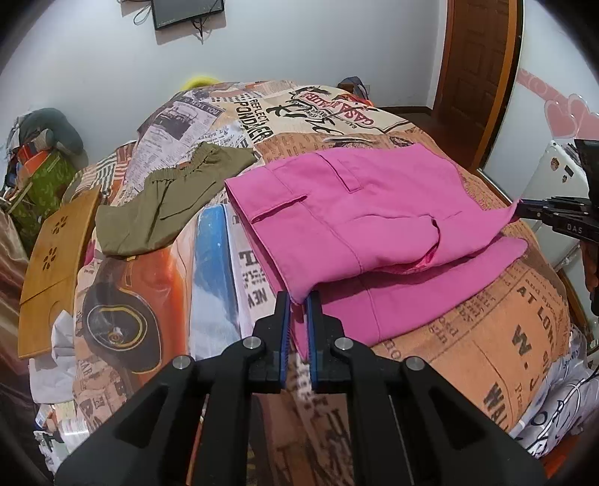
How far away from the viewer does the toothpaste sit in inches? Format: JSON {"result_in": null}
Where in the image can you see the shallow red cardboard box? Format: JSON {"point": null}
Find the olive shorts and give the pixel. Format: JSON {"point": [168, 197]}
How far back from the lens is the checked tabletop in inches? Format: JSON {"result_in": null}
The point at (x=446, y=89) — depth in inches? Format: JSON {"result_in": 58.4}
Please tell me whether the pink pants @ (x=359, y=209) or the point at (x=146, y=116) is farther from the camera. Format: JSON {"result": "point at (x=146, y=116)"}
